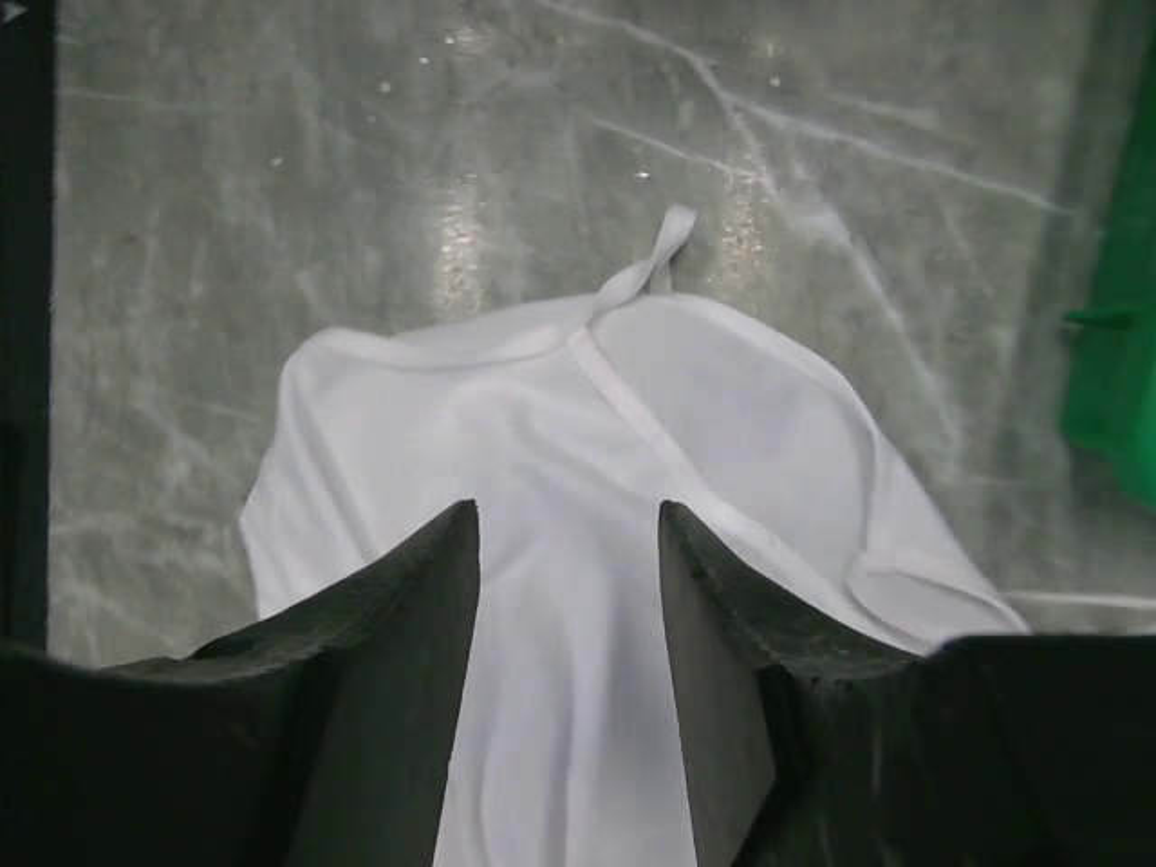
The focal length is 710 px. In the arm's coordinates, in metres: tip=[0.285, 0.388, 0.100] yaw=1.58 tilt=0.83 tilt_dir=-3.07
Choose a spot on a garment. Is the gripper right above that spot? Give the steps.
Garment: at (568, 414)
Spot straight below the gripper: (598, 473)
Error right in the image ≈ -0.010 m
Error up in the image ≈ 0.019 m
Image right, in the arm's axes = (cos(yaw), sin(yaw)) = (cos(1.58), sin(1.58)) = (-0.009, 1.000)
Image up, in the arm's axes = (-sin(yaw), cos(yaw)) = (-1.000, -0.009)
Move = error right × image right + error up × image up = -0.010 × (-0.009, 1.000) + 0.019 × (-1.000, -0.009) = (-0.019, -0.010) m
Target = tip + move = (0.285, 0.388) + (-0.019, -0.010) = (0.266, 0.378) m
Distance to move = √((-0.019)² + (-0.010)²) = 0.021 m
Lined up (within 0.02 m)? 0.021 ≥ 0.02, so no
